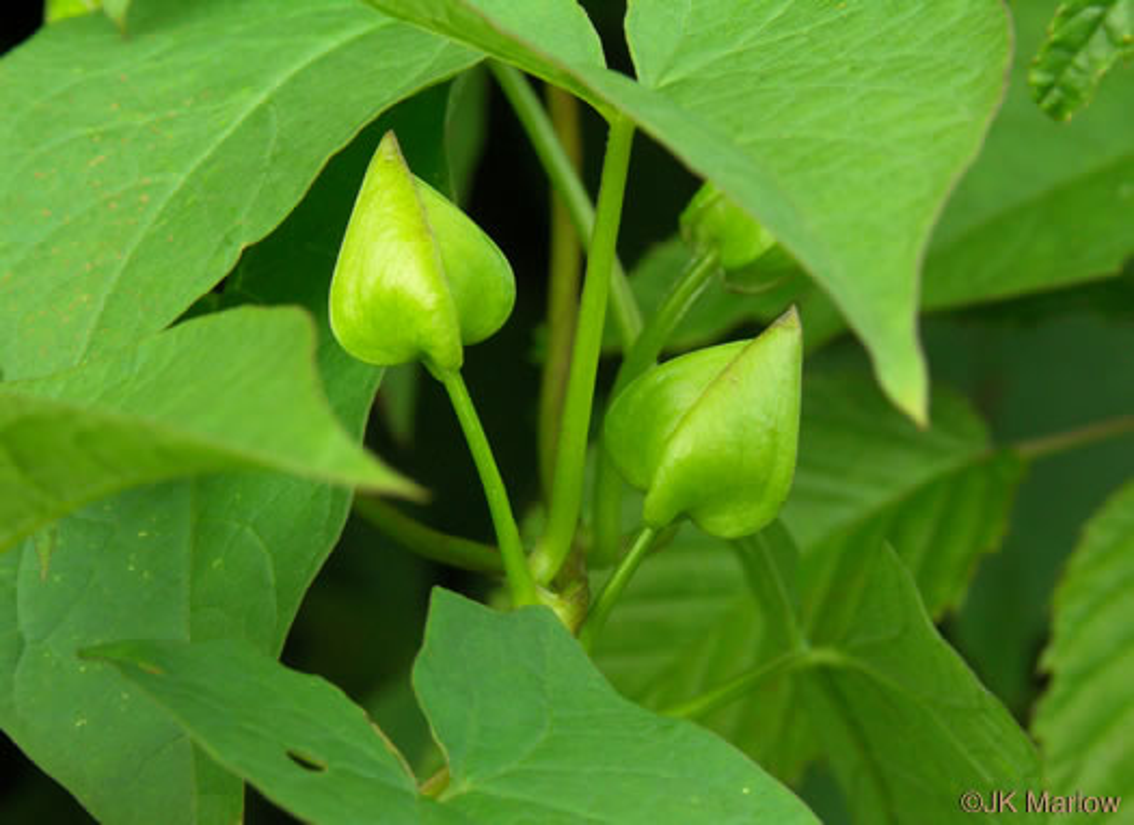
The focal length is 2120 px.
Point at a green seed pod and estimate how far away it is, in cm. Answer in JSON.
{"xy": [415, 273], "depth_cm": 18.8}
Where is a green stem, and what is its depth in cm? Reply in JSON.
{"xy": [584, 359], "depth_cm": 19.7}
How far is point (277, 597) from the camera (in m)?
0.20
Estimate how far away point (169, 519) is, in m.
0.21
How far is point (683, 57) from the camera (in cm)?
18.6
